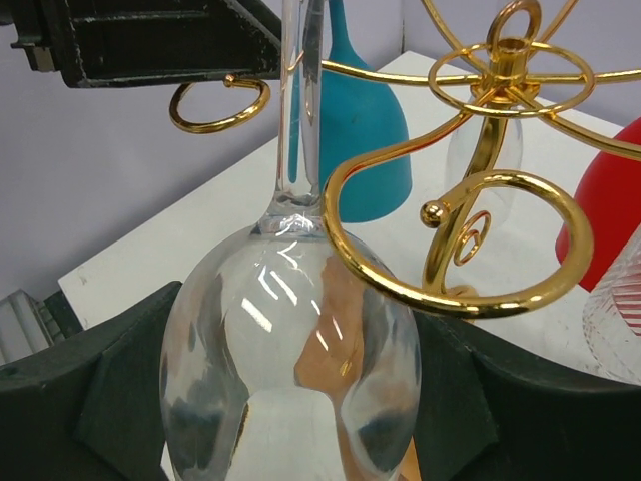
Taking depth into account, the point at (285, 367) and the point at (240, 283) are 2.0 centimetres apart.
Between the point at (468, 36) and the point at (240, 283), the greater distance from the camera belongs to the point at (468, 36).
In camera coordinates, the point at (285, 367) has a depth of 8.6 centimetres.
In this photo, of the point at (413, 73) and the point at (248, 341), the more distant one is the point at (413, 73).
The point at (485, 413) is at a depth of 8.0 centimetres.
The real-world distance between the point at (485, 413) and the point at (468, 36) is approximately 75.9 centimetres.
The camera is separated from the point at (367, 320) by 9.3 centimetres.
